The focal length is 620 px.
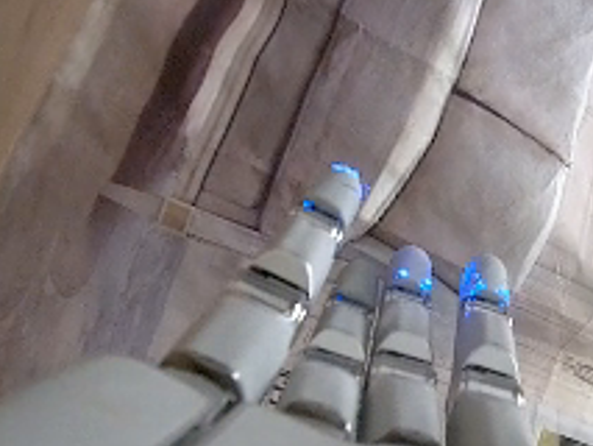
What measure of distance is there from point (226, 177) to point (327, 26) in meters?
0.158

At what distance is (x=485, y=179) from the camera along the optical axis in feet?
1.918

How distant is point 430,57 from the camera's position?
595 mm

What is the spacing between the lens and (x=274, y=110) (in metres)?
0.587

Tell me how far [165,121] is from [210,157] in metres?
0.046

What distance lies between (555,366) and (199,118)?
43.8 centimetres

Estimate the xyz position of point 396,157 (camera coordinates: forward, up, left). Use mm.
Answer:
(582, 56, -95)

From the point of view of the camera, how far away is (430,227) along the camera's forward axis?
590 millimetres

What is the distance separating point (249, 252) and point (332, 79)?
0.163 meters

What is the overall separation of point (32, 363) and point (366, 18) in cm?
40.4

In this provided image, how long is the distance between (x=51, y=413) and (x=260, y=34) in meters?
0.560

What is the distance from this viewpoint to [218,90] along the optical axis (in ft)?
1.953

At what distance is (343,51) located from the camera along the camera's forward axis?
1.953ft

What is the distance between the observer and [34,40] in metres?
0.552

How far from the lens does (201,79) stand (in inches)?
23.59

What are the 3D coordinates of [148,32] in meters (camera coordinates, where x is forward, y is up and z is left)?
(0.617, 0.149, 0.116)

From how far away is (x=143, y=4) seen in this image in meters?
0.625

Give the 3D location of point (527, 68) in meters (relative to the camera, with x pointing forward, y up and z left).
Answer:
(0.620, 0.149, -0.238)
